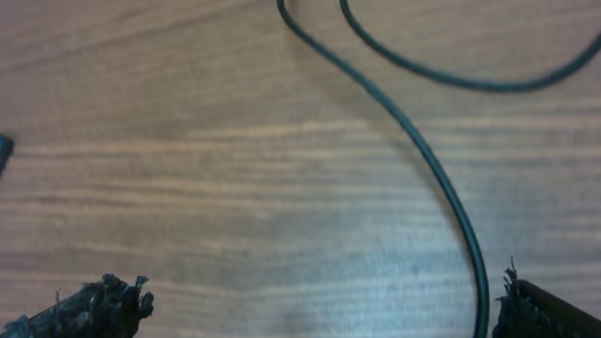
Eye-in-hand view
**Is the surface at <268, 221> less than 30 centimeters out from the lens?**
yes

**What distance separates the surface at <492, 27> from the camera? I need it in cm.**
The camera is 21 centimeters from the surface at <492, 27>.

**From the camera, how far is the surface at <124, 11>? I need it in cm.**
Around 31 centimeters.

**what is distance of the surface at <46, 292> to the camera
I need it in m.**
Looks like 0.22 meters.

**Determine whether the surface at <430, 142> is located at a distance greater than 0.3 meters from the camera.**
no

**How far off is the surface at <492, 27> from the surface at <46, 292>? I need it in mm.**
About 296 millimeters.

